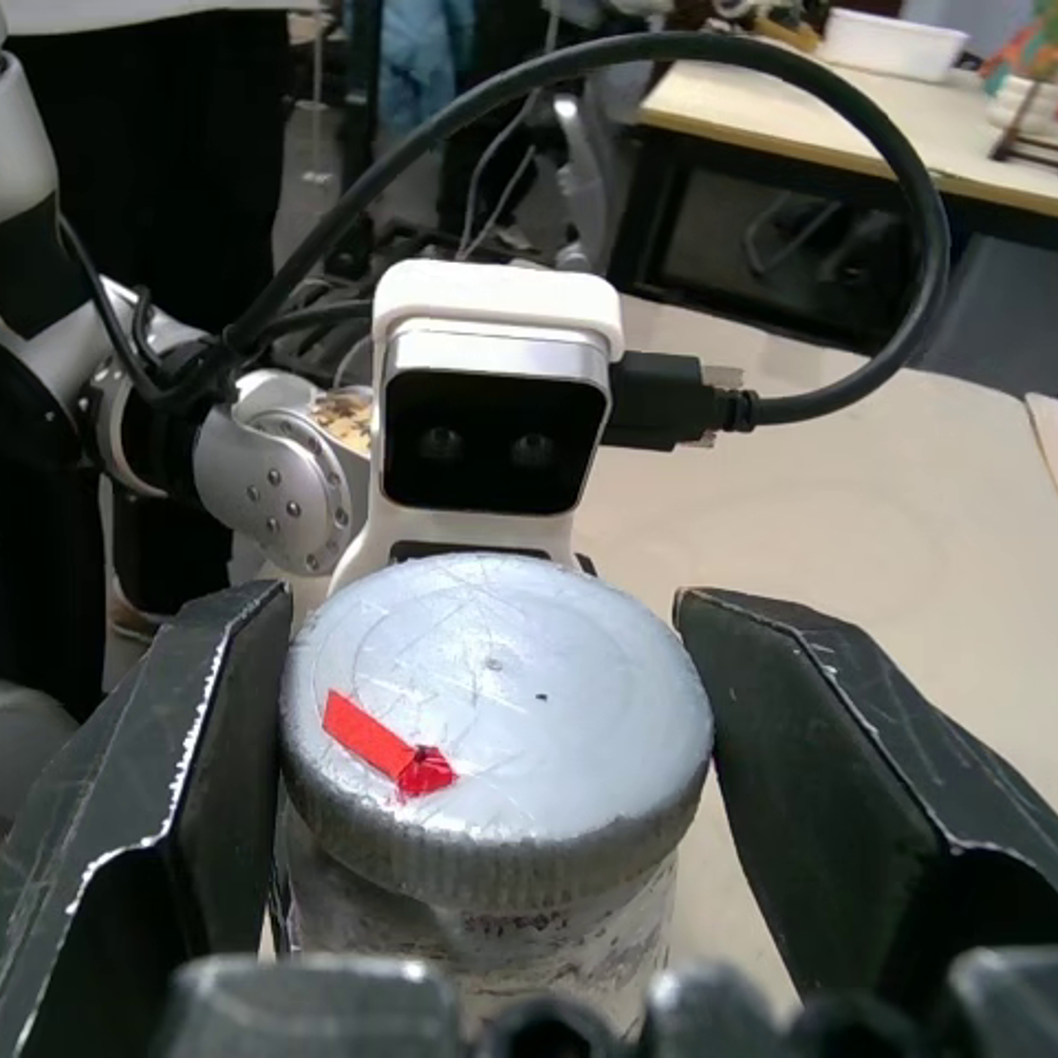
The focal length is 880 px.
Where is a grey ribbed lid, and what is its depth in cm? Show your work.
Position in the image: (558, 695)
Edges: (283, 731), (710, 731)
Size in pixels = 710 - 283 = 427 px
Real size ≈ 4.2 cm
Depth = focal length × real size / size in pixels = 880 × 4.2 / 427 = 8.7 cm
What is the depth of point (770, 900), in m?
0.081
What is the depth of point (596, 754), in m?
0.083
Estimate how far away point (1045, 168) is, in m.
1.092
